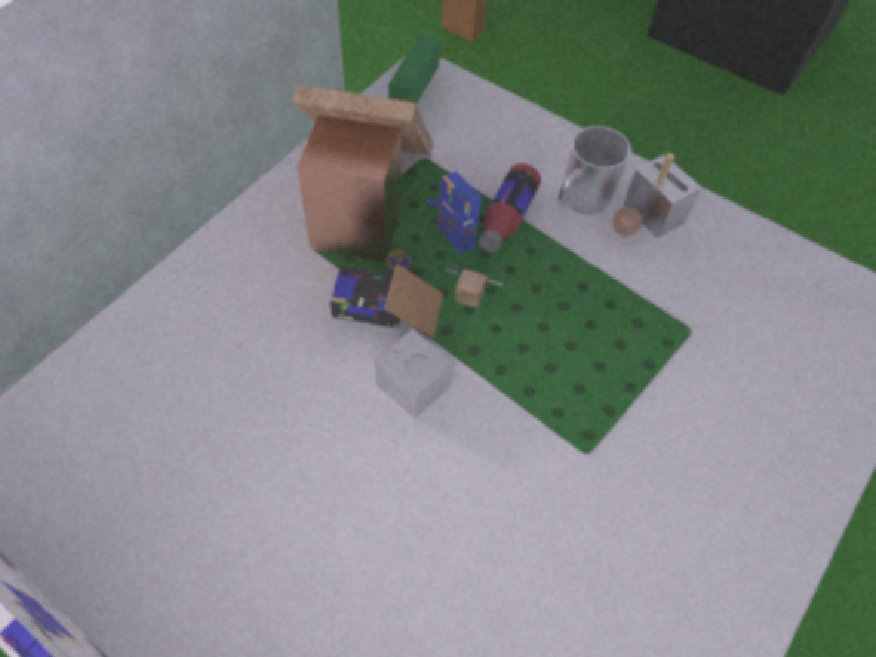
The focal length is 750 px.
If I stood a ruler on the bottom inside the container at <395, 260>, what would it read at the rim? 1.6 cm
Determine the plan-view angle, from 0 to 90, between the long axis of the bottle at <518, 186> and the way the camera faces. 20°
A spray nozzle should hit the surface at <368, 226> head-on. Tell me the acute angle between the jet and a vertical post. 90°
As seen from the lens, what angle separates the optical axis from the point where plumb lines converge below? 33°
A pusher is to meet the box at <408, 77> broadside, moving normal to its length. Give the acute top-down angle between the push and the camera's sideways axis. 17°
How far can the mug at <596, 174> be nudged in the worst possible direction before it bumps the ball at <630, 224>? 2.4 cm
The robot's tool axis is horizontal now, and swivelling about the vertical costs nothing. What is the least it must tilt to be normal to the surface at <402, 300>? 53°
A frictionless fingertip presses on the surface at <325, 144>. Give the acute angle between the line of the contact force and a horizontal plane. 90°
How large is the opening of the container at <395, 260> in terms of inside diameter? 3.2 cm
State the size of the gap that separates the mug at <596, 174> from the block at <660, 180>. 1.5 cm
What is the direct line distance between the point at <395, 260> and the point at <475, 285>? 13.1 cm
